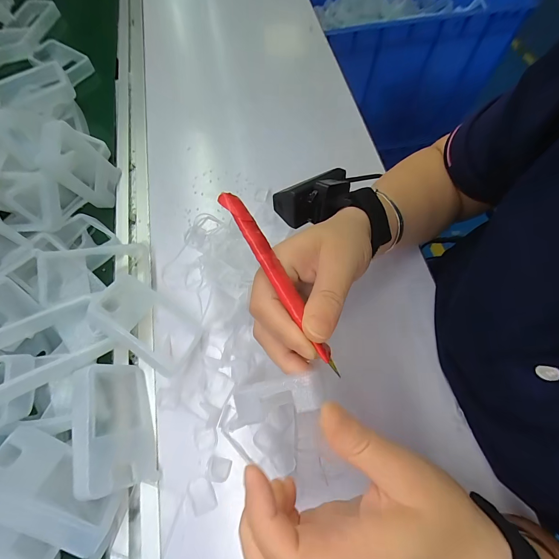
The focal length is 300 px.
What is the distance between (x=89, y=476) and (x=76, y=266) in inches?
7.39

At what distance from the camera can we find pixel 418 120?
34.54 inches

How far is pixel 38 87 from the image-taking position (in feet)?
1.33

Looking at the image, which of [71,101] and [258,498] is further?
[71,101]

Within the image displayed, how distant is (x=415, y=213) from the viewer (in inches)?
10.94

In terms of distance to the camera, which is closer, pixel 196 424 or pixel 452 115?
pixel 196 424

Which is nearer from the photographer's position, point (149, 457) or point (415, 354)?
point (149, 457)

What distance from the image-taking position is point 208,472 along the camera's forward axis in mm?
251

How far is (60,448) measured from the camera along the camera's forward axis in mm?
234

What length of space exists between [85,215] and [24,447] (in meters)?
0.22

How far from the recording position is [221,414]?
10.57 inches

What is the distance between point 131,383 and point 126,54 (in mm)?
543

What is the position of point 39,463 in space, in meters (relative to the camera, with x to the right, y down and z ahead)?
(-0.175, 0.133, 0.217)

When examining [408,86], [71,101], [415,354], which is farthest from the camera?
[408,86]

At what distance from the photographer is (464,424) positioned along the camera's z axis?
0.26 m

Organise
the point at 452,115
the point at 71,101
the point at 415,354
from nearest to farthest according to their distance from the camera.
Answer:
1. the point at 415,354
2. the point at 71,101
3. the point at 452,115

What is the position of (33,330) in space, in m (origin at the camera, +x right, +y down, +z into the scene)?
(-0.212, 0.044, 0.258)

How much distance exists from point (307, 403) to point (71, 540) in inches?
7.40

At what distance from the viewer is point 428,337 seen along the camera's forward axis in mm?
298

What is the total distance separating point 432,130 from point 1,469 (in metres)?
1.15

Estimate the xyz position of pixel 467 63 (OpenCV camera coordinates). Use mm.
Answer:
(454, -522, 722)

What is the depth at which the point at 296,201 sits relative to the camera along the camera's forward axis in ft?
0.81

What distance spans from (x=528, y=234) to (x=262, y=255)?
18.8 cm
